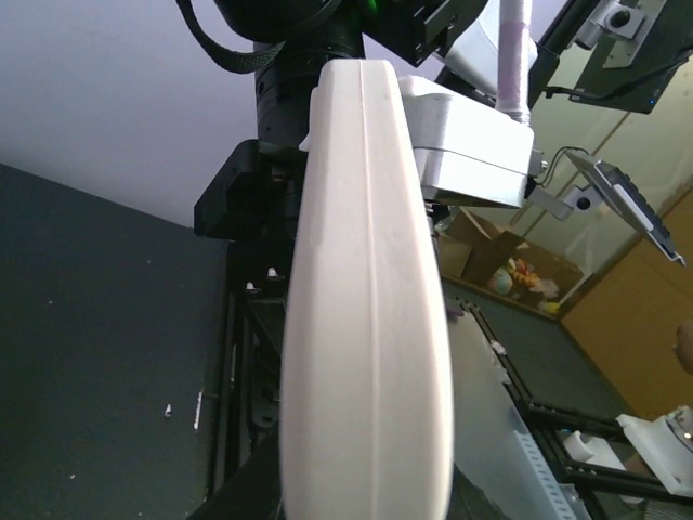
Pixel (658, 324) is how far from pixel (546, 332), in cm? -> Around 68.5 cm.
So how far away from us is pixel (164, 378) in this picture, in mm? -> 443 mm from the camera.
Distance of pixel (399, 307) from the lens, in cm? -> About 6.5 cm from the camera.
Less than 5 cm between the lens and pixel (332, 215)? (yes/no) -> no
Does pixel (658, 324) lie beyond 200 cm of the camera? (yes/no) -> yes
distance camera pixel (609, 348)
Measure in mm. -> Estimated at 2947 mm.
